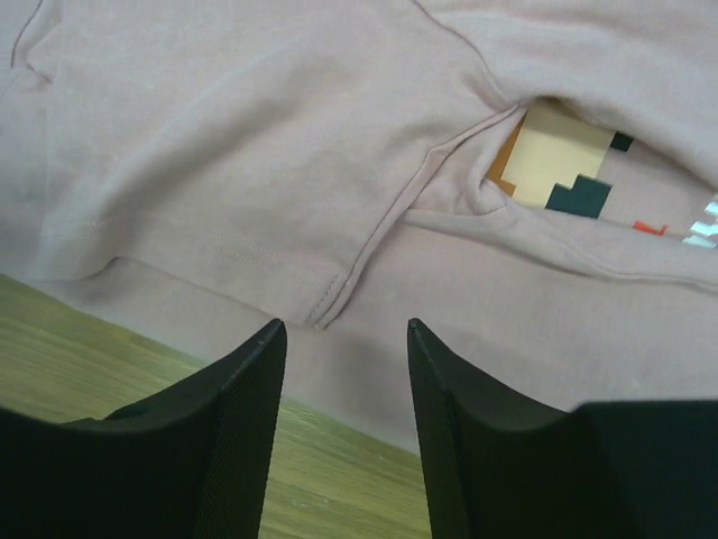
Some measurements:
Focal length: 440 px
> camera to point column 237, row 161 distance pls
19.8 centimeters
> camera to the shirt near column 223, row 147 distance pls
19.8 centimeters
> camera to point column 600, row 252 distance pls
17.3 centimeters
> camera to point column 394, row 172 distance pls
18.7 centimeters
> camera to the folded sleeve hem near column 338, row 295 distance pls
19.2 centimeters
